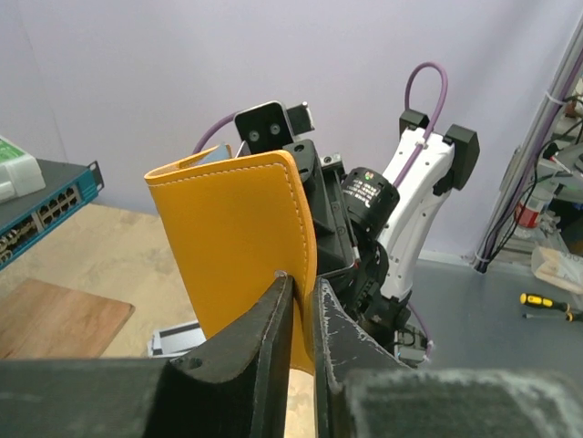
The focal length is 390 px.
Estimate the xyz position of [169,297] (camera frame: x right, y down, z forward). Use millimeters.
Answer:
(-237, 155, 787)

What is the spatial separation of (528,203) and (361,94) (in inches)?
20.24

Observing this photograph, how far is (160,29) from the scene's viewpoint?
0.764m

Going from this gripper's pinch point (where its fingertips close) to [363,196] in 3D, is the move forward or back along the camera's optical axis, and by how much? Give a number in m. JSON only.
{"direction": "forward", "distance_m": 0.203}

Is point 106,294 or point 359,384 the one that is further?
point 106,294

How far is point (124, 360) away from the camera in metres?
0.035

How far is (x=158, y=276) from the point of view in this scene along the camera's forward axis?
2.733ft

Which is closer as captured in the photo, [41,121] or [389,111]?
[389,111]

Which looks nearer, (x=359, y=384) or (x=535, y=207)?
(x=359, y=384)

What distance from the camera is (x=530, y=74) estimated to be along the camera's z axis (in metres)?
0.669

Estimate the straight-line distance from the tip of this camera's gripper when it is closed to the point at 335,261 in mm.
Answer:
92

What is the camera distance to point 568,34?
62.1cm

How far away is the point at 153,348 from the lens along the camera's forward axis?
2.152ft

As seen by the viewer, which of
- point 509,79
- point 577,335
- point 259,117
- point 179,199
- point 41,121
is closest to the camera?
point 179,199

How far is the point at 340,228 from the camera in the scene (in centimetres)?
26.0

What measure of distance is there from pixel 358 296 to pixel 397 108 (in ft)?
1.672

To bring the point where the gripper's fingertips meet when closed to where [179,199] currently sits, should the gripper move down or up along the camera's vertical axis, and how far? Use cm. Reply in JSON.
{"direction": "up", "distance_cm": 3.3}

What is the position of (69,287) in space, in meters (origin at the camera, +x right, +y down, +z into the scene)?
(-0.428, 0.134, 0.790)

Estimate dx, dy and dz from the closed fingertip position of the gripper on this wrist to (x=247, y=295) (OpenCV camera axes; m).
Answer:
(-0.021, 0.005, 0.008)

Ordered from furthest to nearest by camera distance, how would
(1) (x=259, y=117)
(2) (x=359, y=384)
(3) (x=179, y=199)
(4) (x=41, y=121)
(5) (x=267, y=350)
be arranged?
(4) (x=41, y=121) → (1) (x=259, y=117) → (3) (x=179, y=199) → (5) (x=267, y=350) → (2) (x=359, y=384)

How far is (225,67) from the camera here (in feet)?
2.564

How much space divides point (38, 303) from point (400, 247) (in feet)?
2.146

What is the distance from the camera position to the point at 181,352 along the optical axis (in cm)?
65.4

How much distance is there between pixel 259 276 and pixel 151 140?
0.848 metres

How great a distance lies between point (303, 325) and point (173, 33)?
2.527 ft

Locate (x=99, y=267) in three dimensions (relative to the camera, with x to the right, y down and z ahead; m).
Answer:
(-0.394, 0.101, 0.838)

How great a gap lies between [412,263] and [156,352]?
1.426ft
